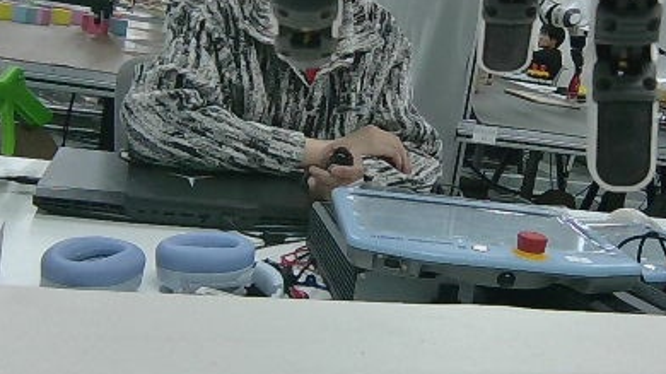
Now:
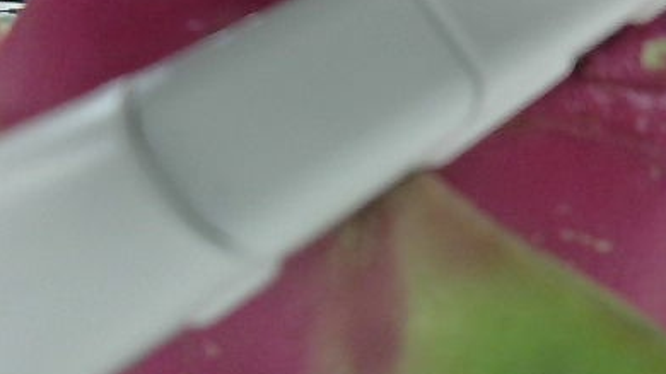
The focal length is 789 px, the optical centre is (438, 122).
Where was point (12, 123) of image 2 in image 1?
out of view
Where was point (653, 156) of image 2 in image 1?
out of view
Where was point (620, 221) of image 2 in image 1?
out of view
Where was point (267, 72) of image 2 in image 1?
out of view
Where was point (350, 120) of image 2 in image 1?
out of view
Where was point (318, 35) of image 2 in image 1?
out of view
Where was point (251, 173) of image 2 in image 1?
out of view
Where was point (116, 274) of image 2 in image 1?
out of view
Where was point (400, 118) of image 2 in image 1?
out of view
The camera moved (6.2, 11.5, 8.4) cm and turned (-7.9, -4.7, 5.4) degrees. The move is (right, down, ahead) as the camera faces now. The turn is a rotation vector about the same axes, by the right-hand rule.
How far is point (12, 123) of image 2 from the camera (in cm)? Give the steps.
Same point in image 1: out of view, so can't triangulate
Depth ≈ 10.1 cm
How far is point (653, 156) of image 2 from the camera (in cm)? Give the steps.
Same point in image 1: out of view, so can't triangulate
Depth ≈ 10.3 cm
